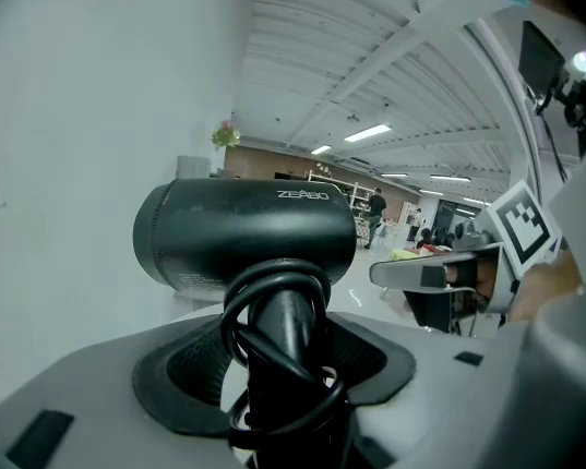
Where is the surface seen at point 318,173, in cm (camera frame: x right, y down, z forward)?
(93.2, -219.6, 581.0)

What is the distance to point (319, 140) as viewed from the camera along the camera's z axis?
4.68 meters

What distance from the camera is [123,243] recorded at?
288 millimetres

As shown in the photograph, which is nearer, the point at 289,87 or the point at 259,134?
the point at 289,87

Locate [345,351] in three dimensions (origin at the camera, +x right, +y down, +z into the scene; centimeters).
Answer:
(3.1, 6.7, 8.2)

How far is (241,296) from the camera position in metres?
0.09

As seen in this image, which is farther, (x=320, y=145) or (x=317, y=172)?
(x=317, y=172)

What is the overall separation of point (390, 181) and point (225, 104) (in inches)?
251.94

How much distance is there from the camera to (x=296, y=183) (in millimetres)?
111

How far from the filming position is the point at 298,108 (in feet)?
10.08

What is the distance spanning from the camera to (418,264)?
0.14m

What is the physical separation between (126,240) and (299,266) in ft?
1.52

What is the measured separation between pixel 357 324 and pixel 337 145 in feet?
18.97

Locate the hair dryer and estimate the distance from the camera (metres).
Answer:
(243,244), 0.096 metres

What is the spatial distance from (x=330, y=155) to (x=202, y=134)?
5610mm

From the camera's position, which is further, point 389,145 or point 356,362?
point 389,145

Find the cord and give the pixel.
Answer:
(280,281)

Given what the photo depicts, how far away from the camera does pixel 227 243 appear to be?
0.09 meters

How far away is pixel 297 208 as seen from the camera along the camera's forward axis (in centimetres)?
10.2
